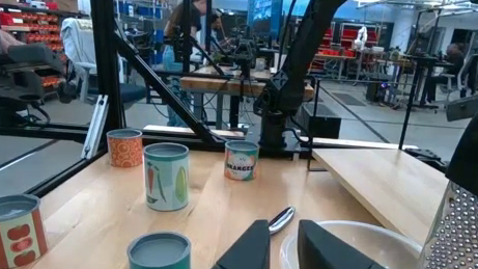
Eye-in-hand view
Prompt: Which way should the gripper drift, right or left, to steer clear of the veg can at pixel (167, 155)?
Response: Right.

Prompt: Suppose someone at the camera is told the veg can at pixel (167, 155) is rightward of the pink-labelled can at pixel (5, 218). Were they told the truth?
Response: Yes.

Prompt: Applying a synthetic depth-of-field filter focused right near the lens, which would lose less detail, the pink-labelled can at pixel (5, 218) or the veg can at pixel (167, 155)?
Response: The pink-labelled can.

